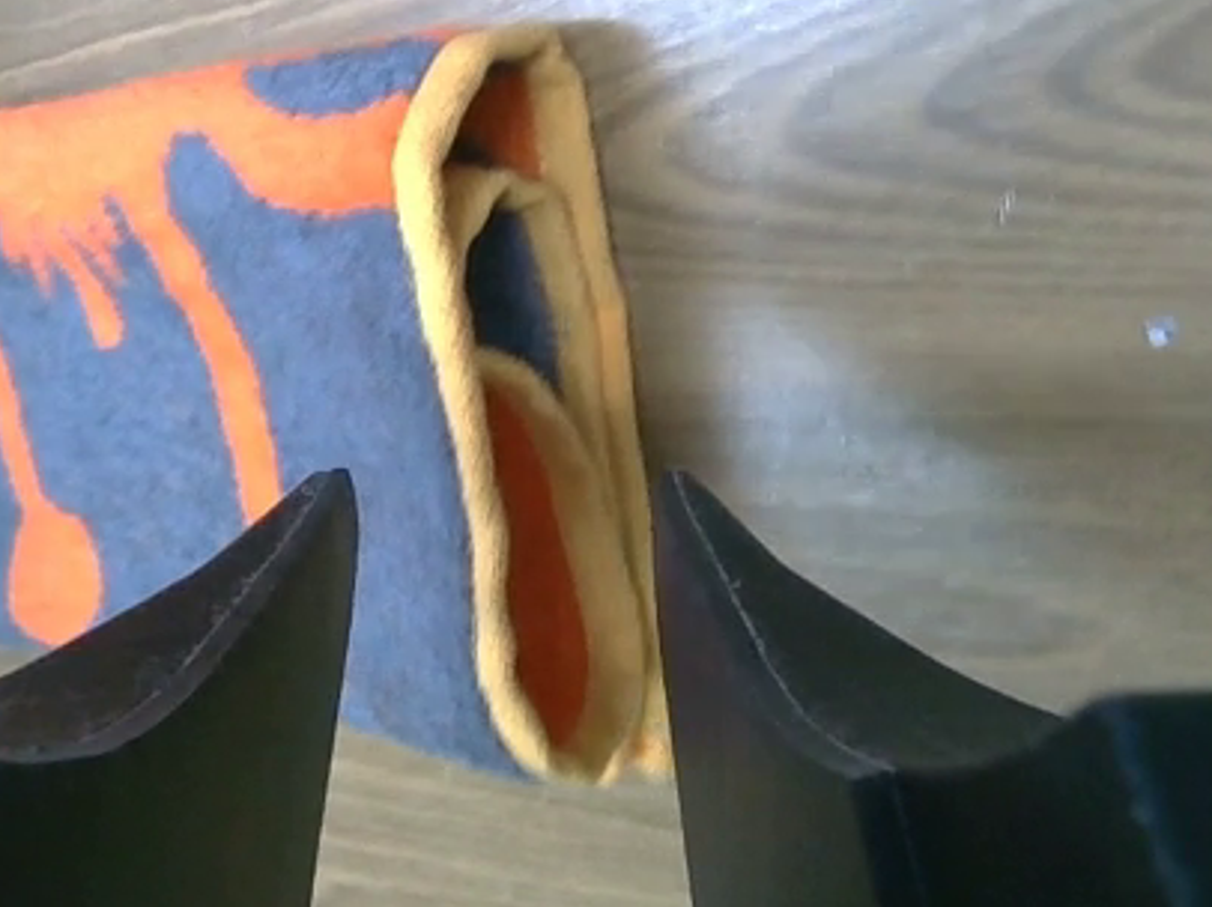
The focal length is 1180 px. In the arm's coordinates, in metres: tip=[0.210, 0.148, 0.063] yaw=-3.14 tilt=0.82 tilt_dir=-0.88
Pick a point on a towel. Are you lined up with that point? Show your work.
Towel: at (73, 326)
Where the gripper would land if it went straight down: (687, 398)
Gap right in the image ≈ -0.137 m
Gap up in the image ≈ -0.004 m
Image right, in the arm's axes = (cos(yaw), sin(yaw)) = (cos(-3.14), sin(-3.14)) = (-1.000, -0.002)
Image up, in the arm's axes = (-sin(yaw), cos(yaw)) = (0.002, -1.000)
Move = gap right × image right + gap up × image up = -0.137 × (-1.000, -0.002) + (-0.004) × (0.002, -1.000) = (0.137, 0.004) m
New position = tip + move = (0.210, 0.148) + (0.137, 0.004) = (0.347, 0.152) m
Length of the move = √(0.137² + 0.004²) = 0.137 m
Lined up (within 0.02 m)? 0.137 ≥ 0.02, so no
